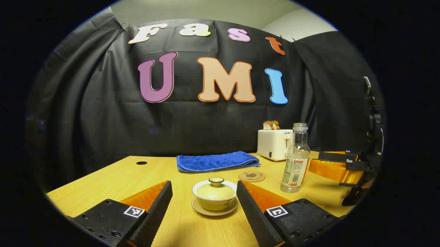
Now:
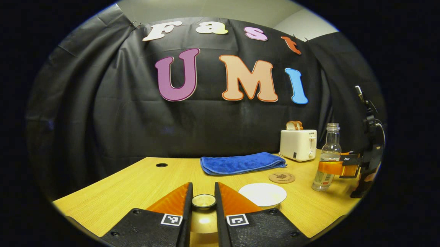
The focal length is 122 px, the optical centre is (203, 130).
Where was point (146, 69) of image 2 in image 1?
[130, 72]
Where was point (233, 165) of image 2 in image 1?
[205, 163]
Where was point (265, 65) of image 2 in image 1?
[244, 66]
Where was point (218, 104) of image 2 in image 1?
[195, 105]
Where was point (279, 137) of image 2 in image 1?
[256, 137]
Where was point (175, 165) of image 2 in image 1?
[153, 163]
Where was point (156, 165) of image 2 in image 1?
[136, 163]
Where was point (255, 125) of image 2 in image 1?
[232, 124]
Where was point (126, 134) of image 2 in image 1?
[110, 134]
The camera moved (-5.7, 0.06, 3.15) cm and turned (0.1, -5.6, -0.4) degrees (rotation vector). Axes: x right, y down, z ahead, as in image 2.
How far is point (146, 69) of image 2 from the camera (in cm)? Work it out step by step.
Match in image 1: (130, 72)
Lens distortion: too large to triangulate
Estimated depth ≈ 57.9 cm
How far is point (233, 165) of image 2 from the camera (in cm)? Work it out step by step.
Match in image 1: (205, 163)
Lens distortion: too large to triangulate
Estimated depth ≈ 41.9 cm
